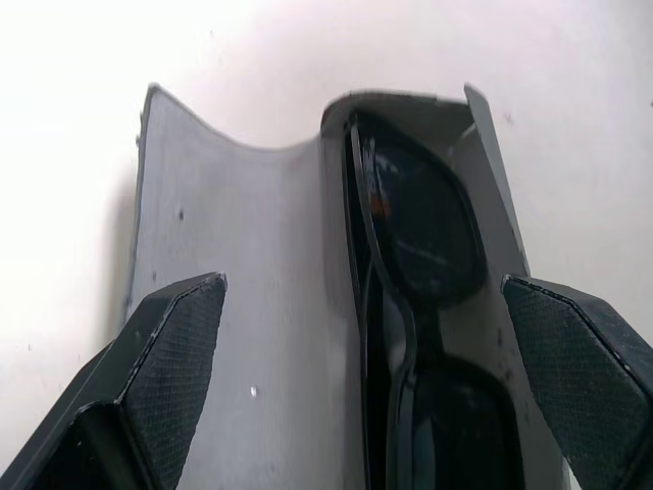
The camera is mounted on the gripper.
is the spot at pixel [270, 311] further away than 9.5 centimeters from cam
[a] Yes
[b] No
a
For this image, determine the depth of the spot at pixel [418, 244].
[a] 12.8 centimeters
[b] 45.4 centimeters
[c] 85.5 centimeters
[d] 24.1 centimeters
a
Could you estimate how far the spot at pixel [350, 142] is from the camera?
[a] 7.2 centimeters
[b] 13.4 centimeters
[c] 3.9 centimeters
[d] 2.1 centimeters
b
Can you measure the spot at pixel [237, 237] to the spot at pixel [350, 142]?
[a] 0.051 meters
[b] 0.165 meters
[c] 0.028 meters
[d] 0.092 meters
a
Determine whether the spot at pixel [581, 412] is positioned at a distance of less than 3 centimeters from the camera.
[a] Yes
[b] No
b
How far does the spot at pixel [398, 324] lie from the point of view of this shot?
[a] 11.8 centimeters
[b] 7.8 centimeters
a
